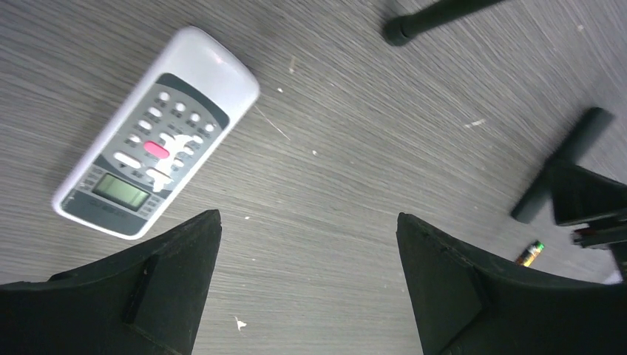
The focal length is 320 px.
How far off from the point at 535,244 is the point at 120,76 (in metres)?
0.540

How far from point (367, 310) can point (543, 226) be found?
0.285 m

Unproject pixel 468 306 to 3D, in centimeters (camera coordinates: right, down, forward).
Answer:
(3.9, 3.2, 8.0)

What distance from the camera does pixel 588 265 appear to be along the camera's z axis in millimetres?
603

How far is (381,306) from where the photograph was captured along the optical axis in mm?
390

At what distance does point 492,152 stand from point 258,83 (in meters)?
0.252

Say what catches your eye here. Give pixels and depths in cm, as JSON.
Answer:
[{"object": "white remote control", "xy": [159, 133], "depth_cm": 17.8}]

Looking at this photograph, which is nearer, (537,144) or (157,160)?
(157,160)

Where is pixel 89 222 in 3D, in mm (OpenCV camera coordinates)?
(-133, 27, 188)

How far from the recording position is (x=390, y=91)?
242 millimetres

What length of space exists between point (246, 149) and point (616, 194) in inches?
13.51

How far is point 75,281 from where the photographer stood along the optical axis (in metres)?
0.067

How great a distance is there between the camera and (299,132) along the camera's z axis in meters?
0.230

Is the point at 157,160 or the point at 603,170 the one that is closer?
the point at 157,160

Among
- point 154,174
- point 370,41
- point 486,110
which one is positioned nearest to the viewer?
point 154,174

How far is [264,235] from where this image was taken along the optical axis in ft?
0.872

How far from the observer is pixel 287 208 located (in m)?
0.260

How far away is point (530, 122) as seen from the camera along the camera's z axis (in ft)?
1.064
